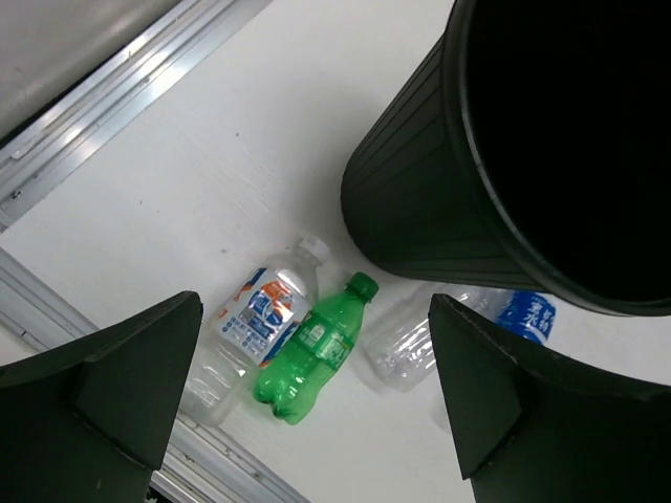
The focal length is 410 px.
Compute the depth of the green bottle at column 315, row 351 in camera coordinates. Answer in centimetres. 38.2 cm
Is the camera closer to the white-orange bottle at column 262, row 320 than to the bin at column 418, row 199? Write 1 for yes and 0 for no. 0
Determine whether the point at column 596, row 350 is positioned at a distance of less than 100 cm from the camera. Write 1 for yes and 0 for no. 1
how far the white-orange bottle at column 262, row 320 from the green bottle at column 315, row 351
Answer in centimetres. 5.8 cm
